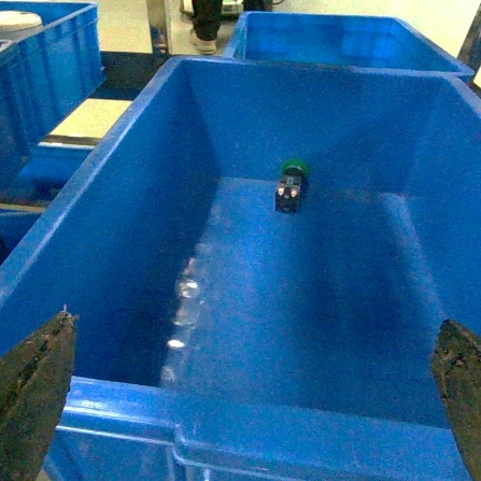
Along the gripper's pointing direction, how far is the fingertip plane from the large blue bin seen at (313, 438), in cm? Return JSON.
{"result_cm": 2.5}
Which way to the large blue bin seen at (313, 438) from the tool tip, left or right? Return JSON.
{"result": "right"}
